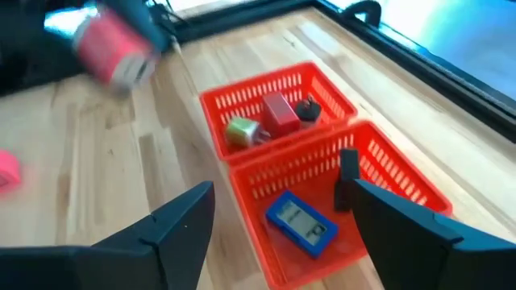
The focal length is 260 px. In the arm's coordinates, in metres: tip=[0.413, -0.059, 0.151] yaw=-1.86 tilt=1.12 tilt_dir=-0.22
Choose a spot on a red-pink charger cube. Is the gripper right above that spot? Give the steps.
Red-pink charger cube: at (10, 165)
Going straight down, the gripper lands: below the picture
Gap right in the picture ~ -0.345 m
Gap up in the picture ~ 0.139 m
Picture right, in the arm's axes = (cos(yaw), sin(yaw)) = (cos(-1.86), sin(-1.86)) = (-0.285, -0.958)
Picture up, in the arm's axes = (-sin(yaw), cos(yaw)) = (0.958, -0.285)
Move = gap right * picture right + gap up * picture up = -0.345 * (-0.285, -0.958) + 0.139 * (0.958, -0.285) = (0.231, 0.291) m
Target = tip + move = (0.413, -0.059) + (0.231, 0.291) = (0.644, 0.232) m
Distance to move = sqrt(0.231**2 + 0.291**2) = 0.372 m
Lined up (within 0.02 m)? 0.372 >= 0.02, so no
